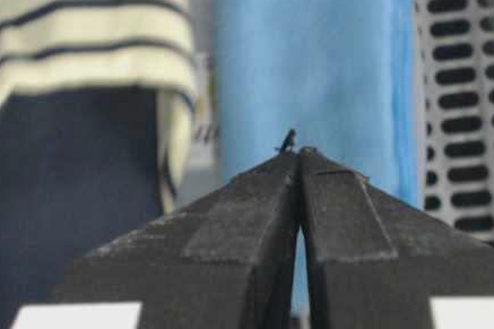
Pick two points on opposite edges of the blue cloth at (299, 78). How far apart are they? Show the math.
Real span ≈ 8.8 cm
Edges: (215, 82), (411, 73)
Span in the image = √((411 - 215)² + (82 - 73)²) = 196 px
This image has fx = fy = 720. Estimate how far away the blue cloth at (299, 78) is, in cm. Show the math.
Depth = focal length × real span / span in the image = 720 × 8.8 / 196 = 32.3 cm
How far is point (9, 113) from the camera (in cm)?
32.0
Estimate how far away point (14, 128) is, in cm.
32.2
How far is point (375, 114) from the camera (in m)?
0.309
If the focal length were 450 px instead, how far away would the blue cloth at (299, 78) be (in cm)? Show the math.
Depth = focal length × real span / span in the image = 450 × 8.8 / 196 = 20.2 cm
